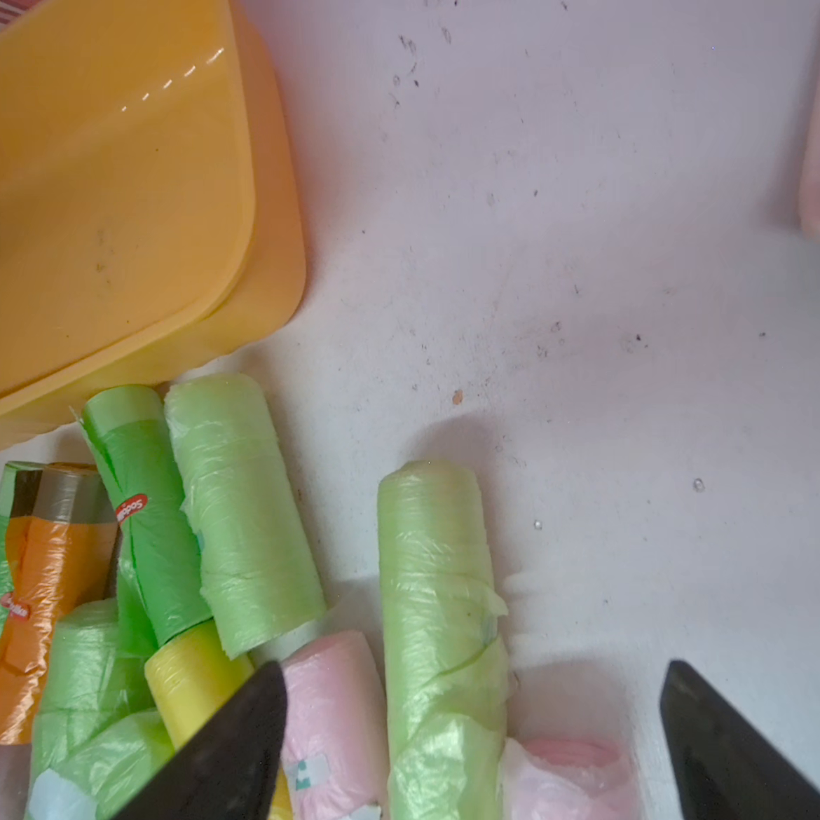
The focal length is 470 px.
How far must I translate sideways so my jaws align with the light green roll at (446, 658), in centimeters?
Left 1.2 cm
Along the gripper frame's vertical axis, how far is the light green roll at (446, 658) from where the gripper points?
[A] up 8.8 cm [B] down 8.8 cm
B
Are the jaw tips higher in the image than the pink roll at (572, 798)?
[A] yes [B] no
A
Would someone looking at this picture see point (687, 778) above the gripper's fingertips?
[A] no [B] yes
A
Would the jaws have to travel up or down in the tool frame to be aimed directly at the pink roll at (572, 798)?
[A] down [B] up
A
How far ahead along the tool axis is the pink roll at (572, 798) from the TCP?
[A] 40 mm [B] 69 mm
A
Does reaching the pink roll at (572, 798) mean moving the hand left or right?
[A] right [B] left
A
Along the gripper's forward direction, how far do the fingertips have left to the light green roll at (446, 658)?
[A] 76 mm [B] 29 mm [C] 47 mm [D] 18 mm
A
